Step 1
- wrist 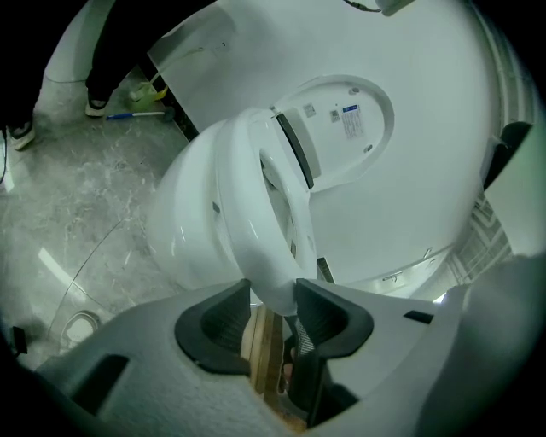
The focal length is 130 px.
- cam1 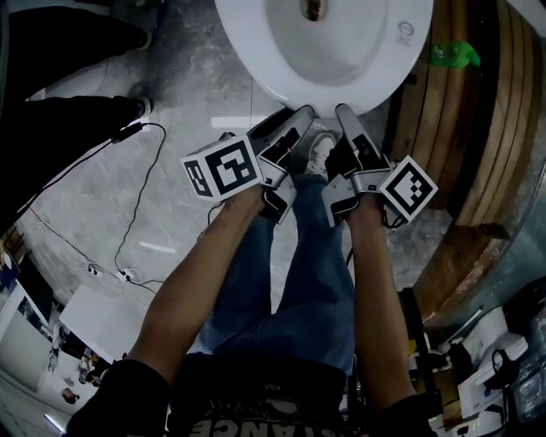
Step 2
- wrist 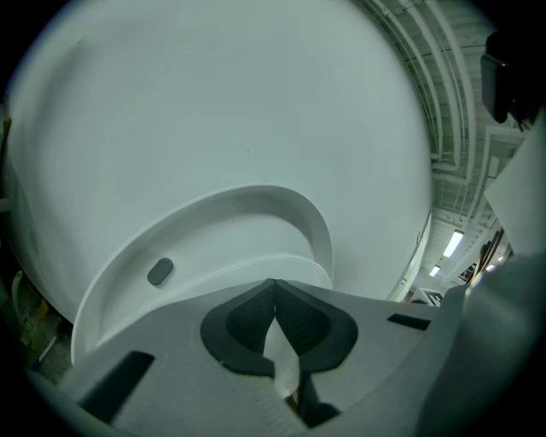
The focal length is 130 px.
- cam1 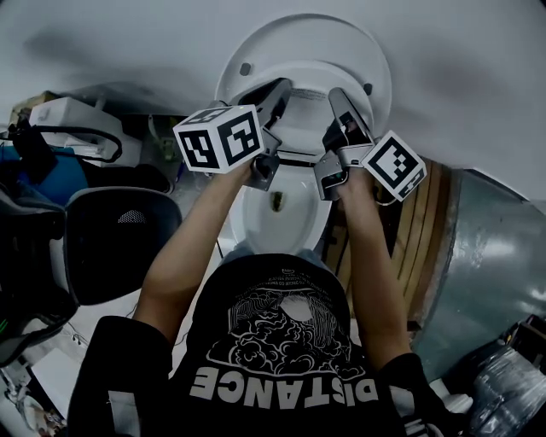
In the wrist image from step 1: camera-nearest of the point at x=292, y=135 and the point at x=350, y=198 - The point at x=292, y=135.
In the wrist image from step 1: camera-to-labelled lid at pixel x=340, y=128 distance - 424 mm.
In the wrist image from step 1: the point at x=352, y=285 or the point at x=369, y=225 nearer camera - The point at x=369, y=225.
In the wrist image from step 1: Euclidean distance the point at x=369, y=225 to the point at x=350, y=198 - 326 mm.
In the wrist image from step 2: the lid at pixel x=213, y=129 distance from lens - 112 mm.
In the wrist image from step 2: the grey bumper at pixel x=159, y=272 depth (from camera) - 99 mm.
